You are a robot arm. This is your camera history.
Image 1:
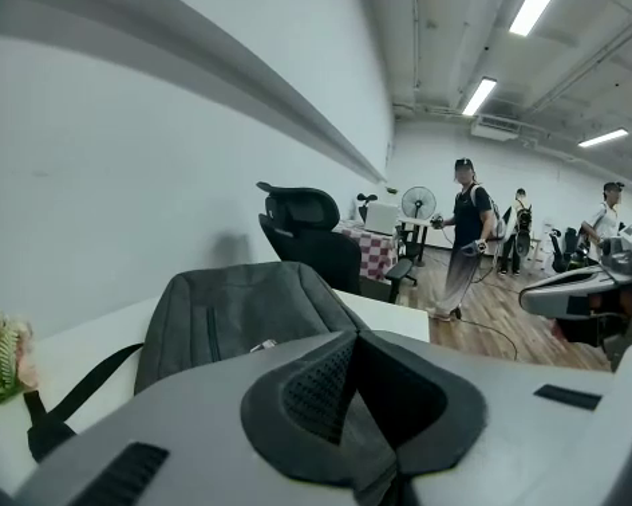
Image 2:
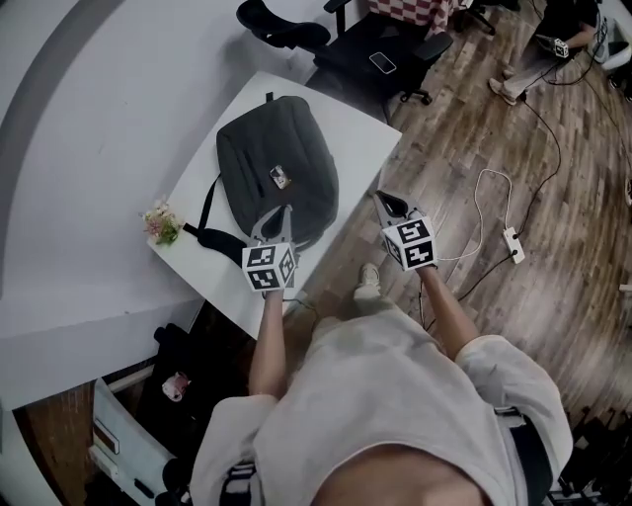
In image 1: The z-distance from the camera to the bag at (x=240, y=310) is 35.4 cm.
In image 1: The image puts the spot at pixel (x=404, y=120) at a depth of 388.6 cm.
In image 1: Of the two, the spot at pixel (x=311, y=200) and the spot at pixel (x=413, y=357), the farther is the spot at pixel (x=311, y=200).
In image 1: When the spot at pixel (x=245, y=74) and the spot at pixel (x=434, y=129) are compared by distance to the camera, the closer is the spot at pixel (x=245, y=74).
